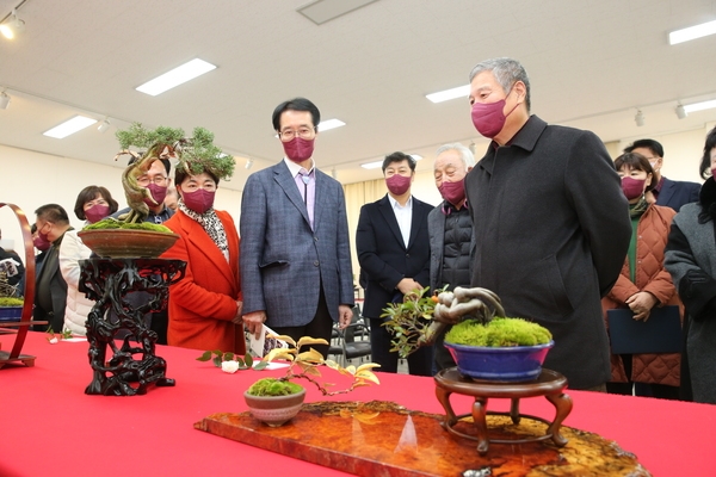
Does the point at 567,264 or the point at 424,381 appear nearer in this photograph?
the point at 424,381

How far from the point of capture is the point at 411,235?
3053 mm

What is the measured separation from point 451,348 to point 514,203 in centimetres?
87

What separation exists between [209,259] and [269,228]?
29 centimetres

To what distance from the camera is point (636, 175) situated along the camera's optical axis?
2518 mm

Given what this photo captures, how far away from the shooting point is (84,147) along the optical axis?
818 cm

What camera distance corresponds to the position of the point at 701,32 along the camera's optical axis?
4672 millimetres

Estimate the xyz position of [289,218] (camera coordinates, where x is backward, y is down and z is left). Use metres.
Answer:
(-2.18, -0.09, 0.30)

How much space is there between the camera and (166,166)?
1990 mm

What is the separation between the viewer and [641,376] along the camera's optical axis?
2.22 m

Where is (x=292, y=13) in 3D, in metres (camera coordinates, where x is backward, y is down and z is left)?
(-4.25, -1.95, 0.56)

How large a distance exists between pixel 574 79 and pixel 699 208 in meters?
4.32

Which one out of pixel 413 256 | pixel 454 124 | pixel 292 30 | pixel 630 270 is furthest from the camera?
pixel 454 124

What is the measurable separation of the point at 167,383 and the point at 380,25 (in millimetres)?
4035

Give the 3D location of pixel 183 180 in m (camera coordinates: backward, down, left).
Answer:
(-2.18, -0.26, 0.78)

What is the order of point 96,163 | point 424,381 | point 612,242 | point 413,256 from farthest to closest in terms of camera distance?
1. point 96,163
2. point 413,256
3. point 612,242
4. point 424,381

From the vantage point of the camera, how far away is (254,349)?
1946 millimetres

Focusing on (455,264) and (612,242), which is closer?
(612,242)

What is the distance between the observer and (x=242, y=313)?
207cm

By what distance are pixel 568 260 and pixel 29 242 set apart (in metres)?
1.51

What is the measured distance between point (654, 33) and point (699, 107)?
291 centimetres

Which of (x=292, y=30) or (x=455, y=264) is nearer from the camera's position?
(x=455, y=264)

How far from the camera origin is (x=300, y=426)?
78 cm
